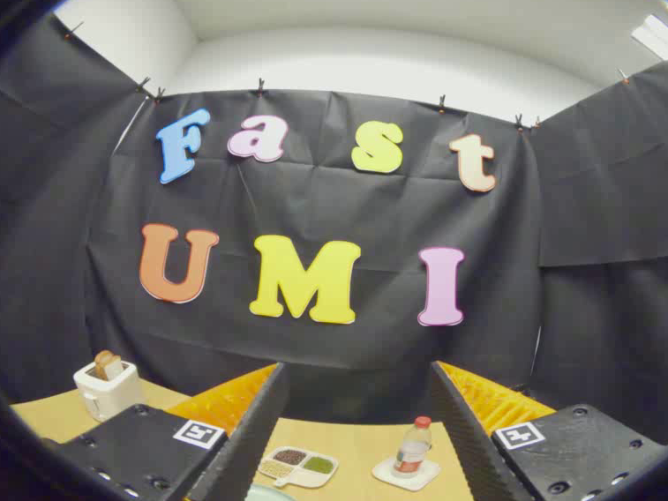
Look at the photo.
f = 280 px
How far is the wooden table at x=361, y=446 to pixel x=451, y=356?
0.469 m
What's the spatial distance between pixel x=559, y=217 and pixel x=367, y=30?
1.674 m
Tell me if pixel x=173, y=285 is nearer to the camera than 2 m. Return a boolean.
true
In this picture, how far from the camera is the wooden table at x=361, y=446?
0.578 m
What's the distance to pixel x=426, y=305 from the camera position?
0.881 m
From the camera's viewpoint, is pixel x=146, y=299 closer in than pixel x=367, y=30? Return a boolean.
true
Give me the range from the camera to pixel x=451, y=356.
0.847 m
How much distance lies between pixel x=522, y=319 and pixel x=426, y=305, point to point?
0.381 m
